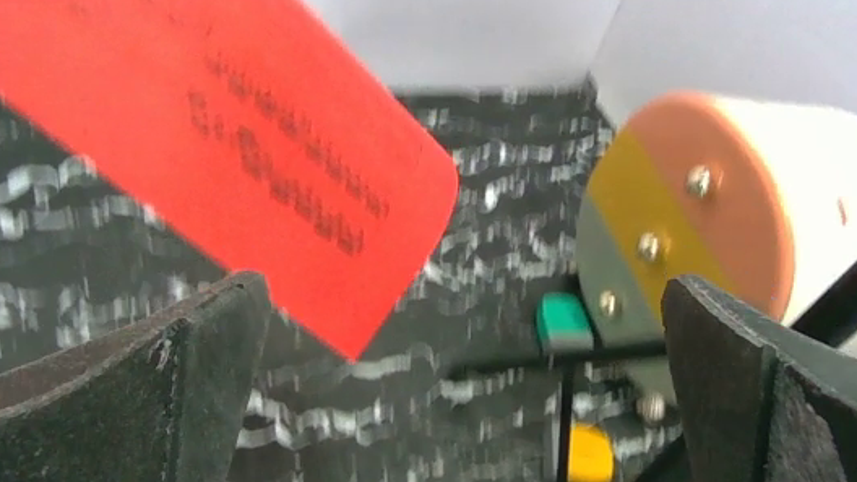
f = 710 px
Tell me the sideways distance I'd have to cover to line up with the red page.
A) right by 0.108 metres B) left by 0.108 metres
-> B
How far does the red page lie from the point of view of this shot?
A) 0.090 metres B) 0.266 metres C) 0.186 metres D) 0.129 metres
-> B
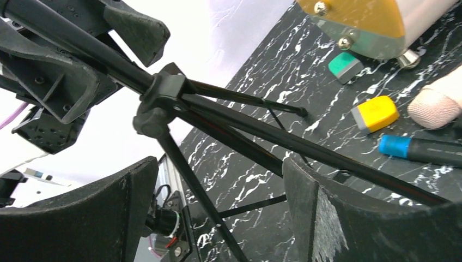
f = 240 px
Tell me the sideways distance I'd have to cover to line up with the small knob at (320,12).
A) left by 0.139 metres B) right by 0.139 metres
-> B
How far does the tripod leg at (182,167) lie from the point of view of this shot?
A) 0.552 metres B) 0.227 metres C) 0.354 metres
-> B
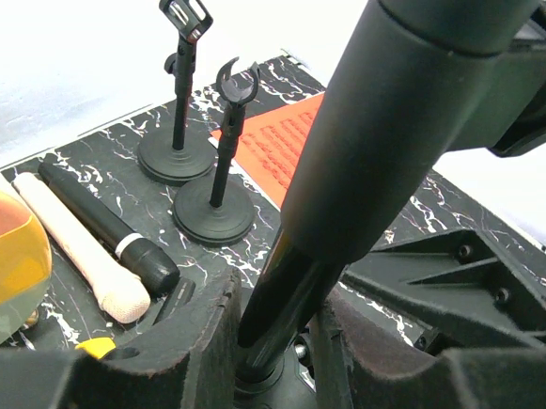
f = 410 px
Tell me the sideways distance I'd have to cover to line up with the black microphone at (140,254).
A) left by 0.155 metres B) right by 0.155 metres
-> A
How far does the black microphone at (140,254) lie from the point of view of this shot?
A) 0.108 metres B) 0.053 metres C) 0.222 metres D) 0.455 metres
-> D
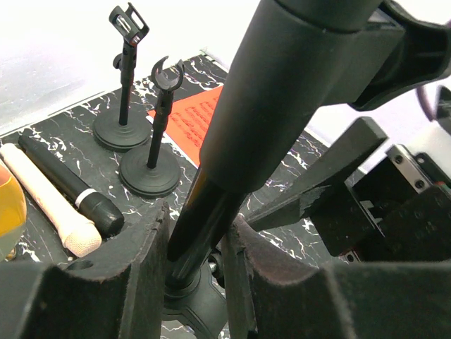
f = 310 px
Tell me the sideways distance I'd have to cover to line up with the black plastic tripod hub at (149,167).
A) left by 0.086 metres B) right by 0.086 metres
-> A
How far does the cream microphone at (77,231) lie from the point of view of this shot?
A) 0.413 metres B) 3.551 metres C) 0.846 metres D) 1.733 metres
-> A
